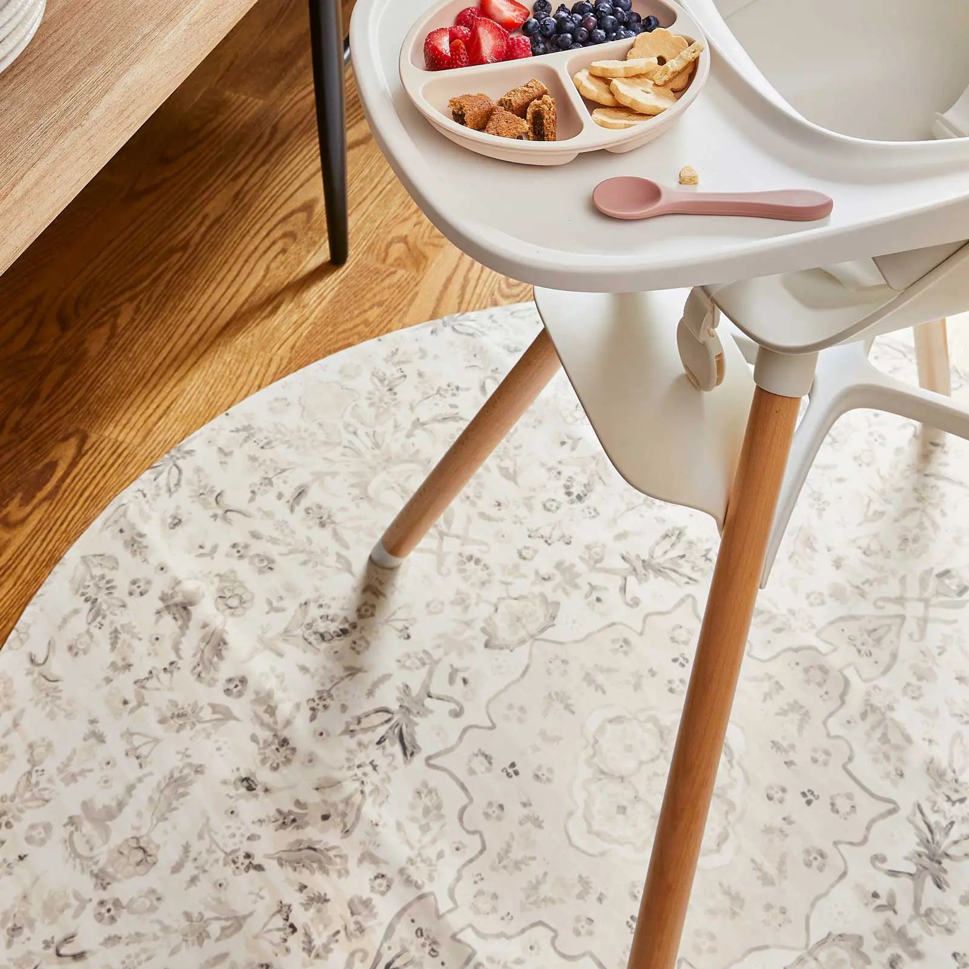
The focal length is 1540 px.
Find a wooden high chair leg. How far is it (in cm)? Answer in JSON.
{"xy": [469, 450], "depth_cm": 125.3}
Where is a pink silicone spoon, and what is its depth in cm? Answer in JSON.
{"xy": [705, 203], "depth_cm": 90.6}
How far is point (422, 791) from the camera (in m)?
1.252
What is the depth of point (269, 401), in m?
1.520
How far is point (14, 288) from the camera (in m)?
1.623
